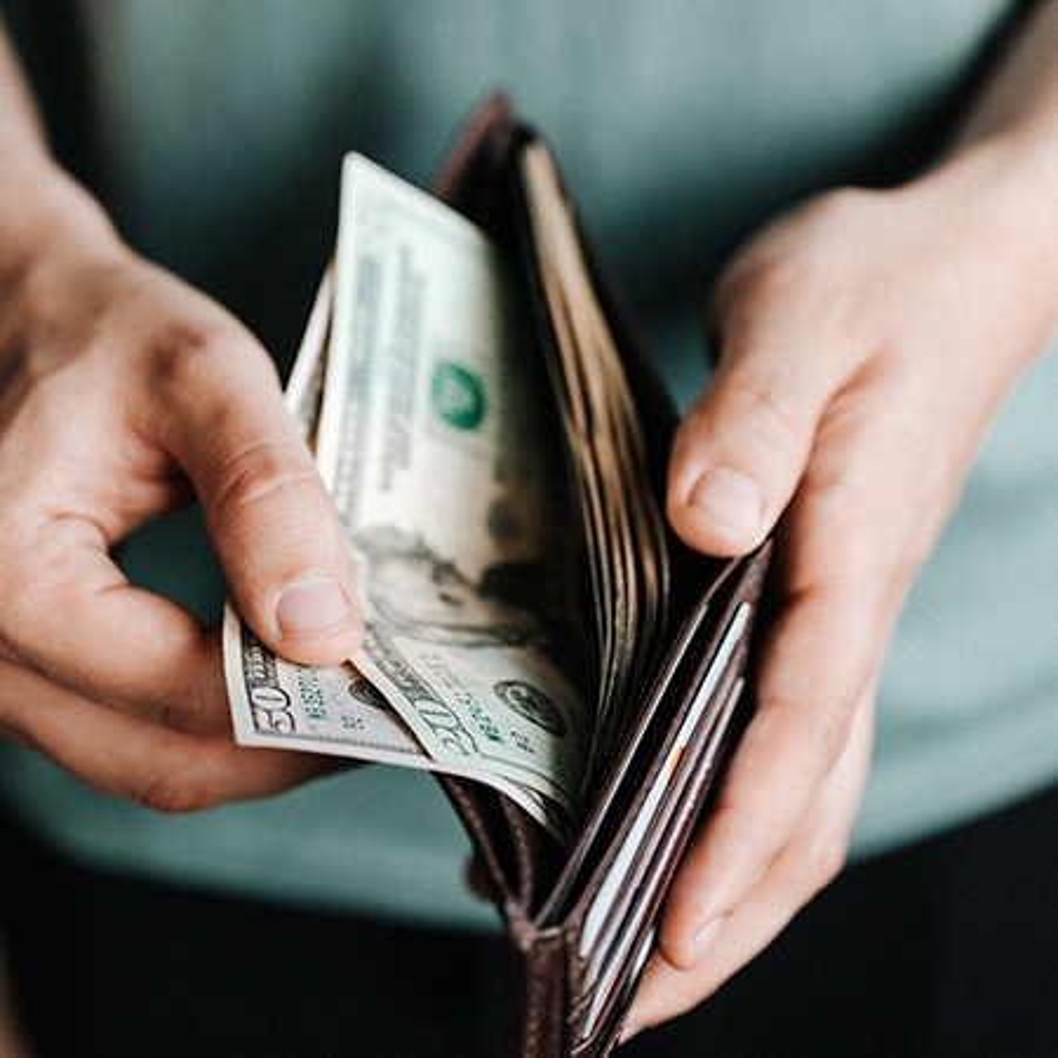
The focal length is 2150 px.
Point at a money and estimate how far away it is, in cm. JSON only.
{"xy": [469, 509], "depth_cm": 48.7}
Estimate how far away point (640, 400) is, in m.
0.445
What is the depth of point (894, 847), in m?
0.543
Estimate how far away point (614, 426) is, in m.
0.435
